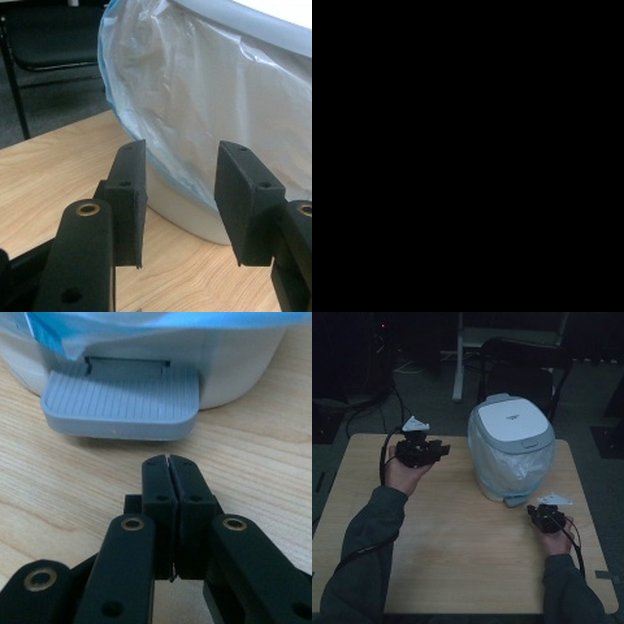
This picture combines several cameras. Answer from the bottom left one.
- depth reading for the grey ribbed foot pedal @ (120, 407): 11.7 cm.
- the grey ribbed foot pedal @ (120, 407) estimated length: 6.6 cm.
